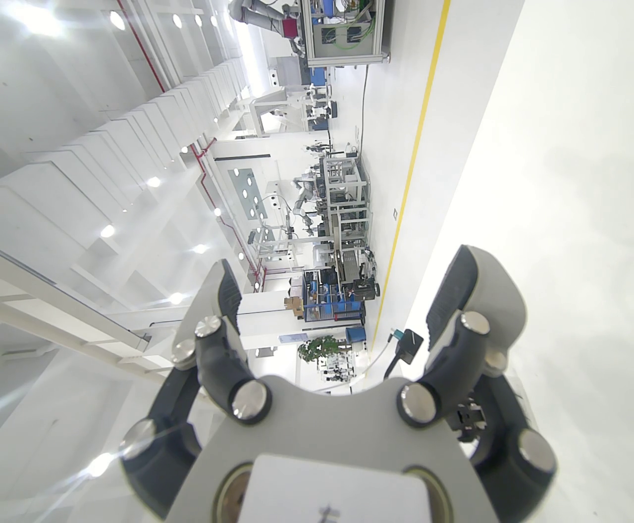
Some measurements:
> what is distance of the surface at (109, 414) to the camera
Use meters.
3.275m
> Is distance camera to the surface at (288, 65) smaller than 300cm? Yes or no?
no
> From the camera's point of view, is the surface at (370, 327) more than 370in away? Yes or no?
no
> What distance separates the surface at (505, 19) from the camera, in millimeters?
1057mm
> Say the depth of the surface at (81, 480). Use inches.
111.1in
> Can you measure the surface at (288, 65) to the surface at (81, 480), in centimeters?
900.0cm
